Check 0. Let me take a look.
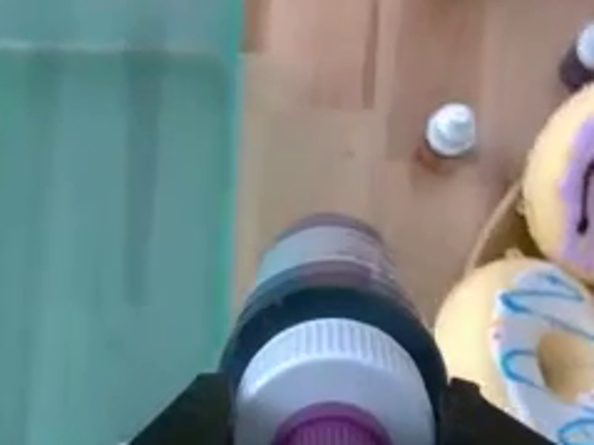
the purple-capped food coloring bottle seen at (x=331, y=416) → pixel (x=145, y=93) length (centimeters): 27.2
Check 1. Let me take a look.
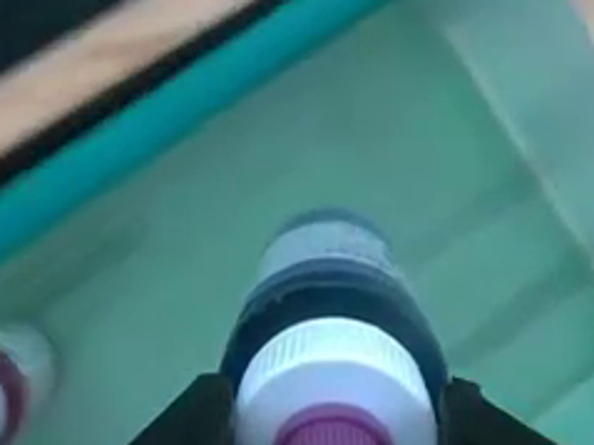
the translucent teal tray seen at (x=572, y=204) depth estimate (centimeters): 32.4
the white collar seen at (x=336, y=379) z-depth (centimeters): 9.6
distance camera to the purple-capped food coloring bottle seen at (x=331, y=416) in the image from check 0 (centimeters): 9.4
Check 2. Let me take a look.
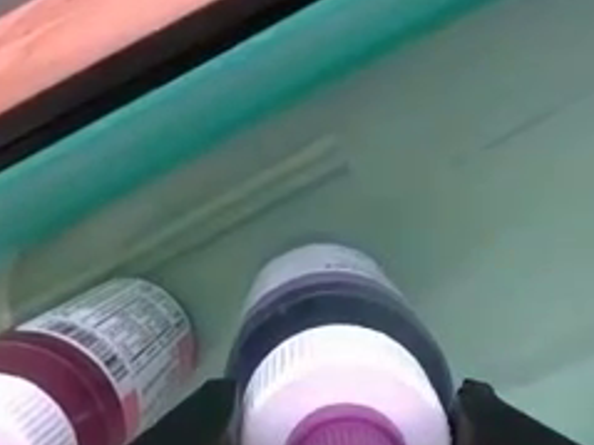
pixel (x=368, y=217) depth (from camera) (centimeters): 20.2
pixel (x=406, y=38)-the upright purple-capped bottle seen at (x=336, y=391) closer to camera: upright purple-capped bottle seen at (x=336, y=391)
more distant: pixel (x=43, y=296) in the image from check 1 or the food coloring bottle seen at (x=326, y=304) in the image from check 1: pixel (x=43, y=296) in the image from check 1
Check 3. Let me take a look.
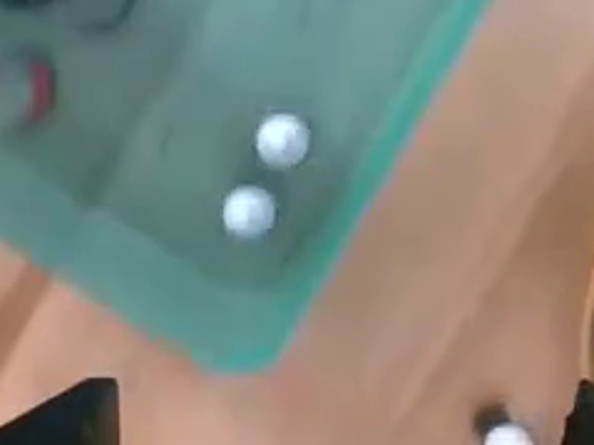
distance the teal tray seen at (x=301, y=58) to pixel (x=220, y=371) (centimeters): 12.9
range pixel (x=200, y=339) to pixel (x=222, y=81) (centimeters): 10.3
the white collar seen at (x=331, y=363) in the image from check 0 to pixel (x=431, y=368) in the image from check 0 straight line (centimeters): 1.8
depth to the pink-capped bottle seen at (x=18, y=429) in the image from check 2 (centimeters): 11.4
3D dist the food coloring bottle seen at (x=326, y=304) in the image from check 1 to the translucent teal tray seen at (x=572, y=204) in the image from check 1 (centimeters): 23.7
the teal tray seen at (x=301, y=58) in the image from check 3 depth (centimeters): 31.2
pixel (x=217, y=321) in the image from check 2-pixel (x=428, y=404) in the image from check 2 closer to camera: pixel (x=428, y=404) in the image from check 2
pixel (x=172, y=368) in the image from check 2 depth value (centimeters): 18.0
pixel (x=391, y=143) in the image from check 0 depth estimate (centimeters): 34.0
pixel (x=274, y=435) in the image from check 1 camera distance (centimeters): 9.4
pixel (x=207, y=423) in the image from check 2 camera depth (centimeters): 8.7
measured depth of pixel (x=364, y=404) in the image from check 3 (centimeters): 32.5
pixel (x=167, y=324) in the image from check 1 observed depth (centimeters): 29.4
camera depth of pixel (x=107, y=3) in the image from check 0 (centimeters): 35.1
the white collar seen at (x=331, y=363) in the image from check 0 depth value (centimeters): 9.7
